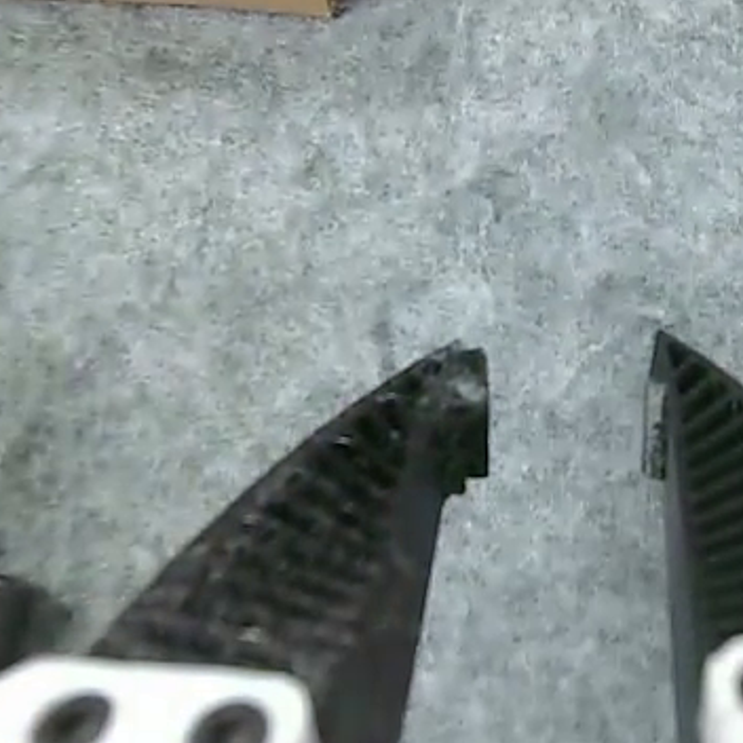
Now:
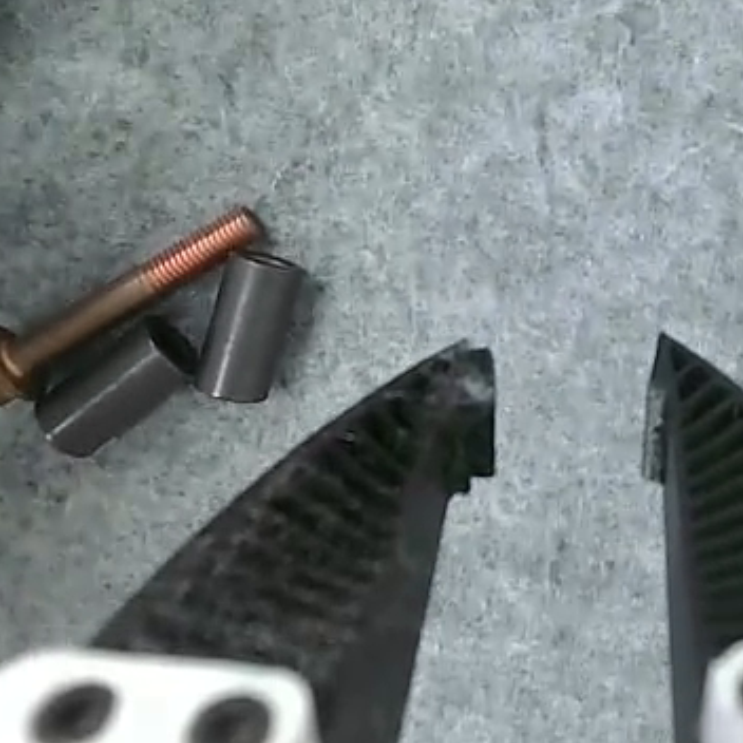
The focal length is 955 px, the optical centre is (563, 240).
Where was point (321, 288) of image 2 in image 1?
[71, 612]
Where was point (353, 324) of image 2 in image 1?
hidden
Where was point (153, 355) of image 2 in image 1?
out of view
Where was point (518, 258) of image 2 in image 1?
hidden
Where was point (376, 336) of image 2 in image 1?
hidden
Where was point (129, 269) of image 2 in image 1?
out of view
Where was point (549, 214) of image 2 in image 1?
hidden
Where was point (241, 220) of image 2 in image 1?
out of view
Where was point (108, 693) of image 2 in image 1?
on the gripper
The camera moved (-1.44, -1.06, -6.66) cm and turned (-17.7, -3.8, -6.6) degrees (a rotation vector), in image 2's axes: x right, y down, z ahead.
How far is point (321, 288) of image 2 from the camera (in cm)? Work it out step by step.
Same point in image 1: (71, 612)
Lens distortion: small
Corrected for the turn = (71, 612) rotated by (17.7, 3.8, 6.6) degrees = (155, 245)
Parallax in x = 155 - 321 = -166 px
Pixels from centre = 155 - 563 = -408 px
Depth = (focal length * move right - pixels from centre * move ahead) / parallax = (955 * (-1.44) - (-408) * (-6.66)) / (-166) = (-1375.2 - 2717.28) / (-166) = -4092.48 / (-166) = 24.7 cm
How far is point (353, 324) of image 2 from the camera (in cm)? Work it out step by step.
Same point in image 1: hidden, so can't triangulate
Estimated depth: about 24.1 cm
